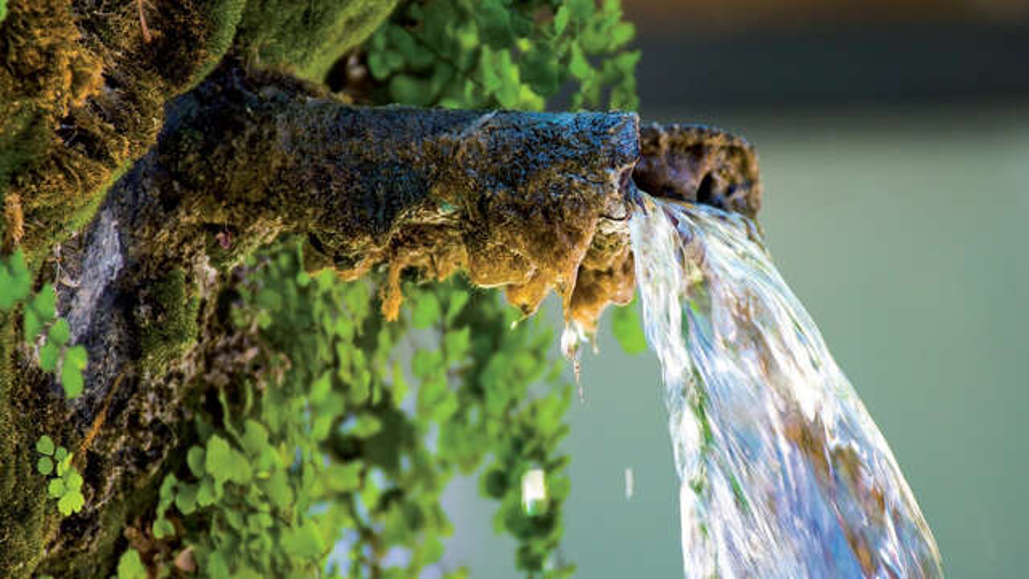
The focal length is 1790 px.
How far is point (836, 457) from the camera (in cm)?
123.0
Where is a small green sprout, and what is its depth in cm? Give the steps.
Location: (61, 476)
Endpoints: (42, 436), (76, 512)
Size in pixels = sqrt((76 - 42)^2 + (512 - 436)^2) = 83 px
Physical size ≈ 5.0 cm
Distance from the camera = focal length * physical size / size in pixels = 1790 * 5.0 / 83 = 107.8 cm
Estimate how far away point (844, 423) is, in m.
1.239
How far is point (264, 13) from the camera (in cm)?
124.1
